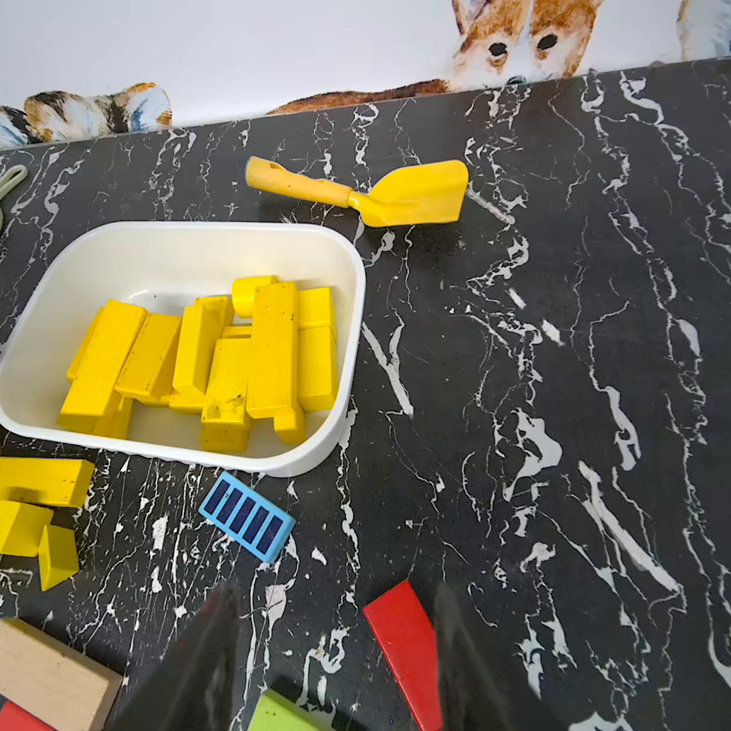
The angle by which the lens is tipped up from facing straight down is 28°.
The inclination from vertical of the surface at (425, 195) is 79°.
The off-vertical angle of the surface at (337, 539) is 90°.
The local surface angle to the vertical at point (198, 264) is 7°.
